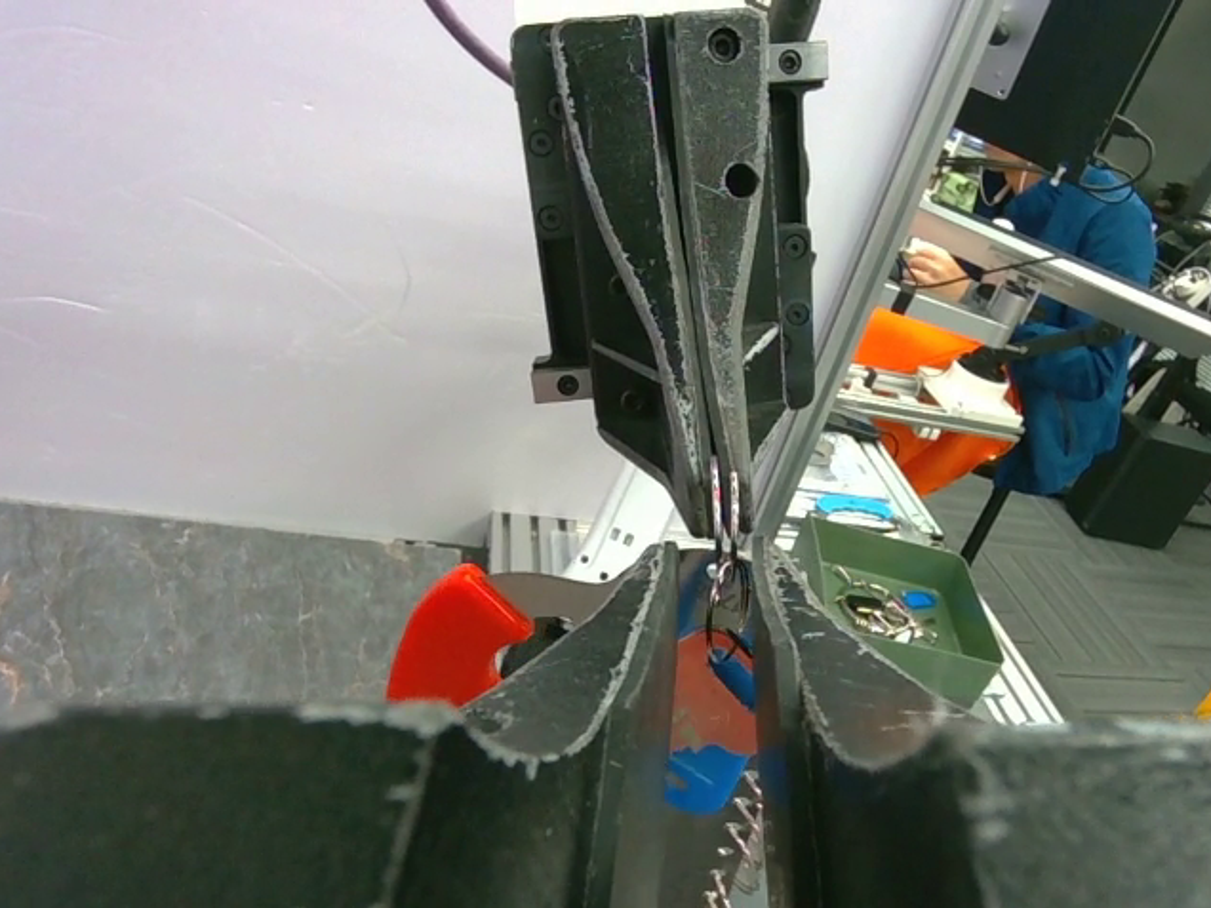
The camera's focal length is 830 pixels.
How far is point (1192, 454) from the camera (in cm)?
296.2
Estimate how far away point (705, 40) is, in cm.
18.6
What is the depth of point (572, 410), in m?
0.814
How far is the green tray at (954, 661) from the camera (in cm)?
85.0
